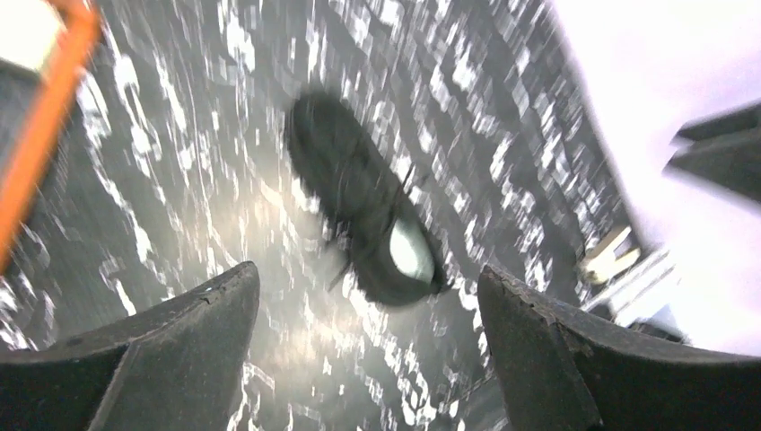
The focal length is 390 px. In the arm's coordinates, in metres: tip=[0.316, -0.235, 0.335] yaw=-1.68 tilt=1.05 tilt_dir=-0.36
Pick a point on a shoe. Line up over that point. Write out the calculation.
Shoe: pixel (342, 168)
Going straight down, the gripper lands at: (260, 266)
Gap right in the picture ≈ 0.073 m
Gap up in the picture ≈ 0.106 m
Picture right, in the arm's axes = (cos(yaw), sin(yaw)) = (cos(-1.68), sin(-1.68)) = (-0.109, -0.994)
Picture up, in the arm's axes = (-sin(yaw), cos(yaw)) = (0.994, -0.109)
Move = gap right × picture right + gap up × picture up = 0.073 × (-0.109, -0.994) + 0.106 × (0.994, -0.109) = (0.097, -0.084) m
Target = tip + move = (0.316, -0.235) + (0.097, -0.084) = (0.413, -0.319) m
Distance to move = √(0.097² + (-0.084)²) = 0.128 m
Lined up before the move (within 0.02 m)? 0.128 ≥ 0.02, so no
